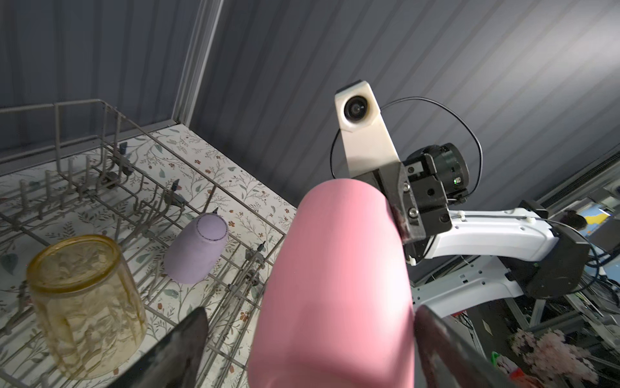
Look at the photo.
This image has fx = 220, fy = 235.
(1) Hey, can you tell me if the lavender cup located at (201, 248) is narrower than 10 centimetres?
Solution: yes
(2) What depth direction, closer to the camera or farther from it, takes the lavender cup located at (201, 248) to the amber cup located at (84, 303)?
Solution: closer
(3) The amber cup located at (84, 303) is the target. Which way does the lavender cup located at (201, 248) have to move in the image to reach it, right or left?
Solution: left
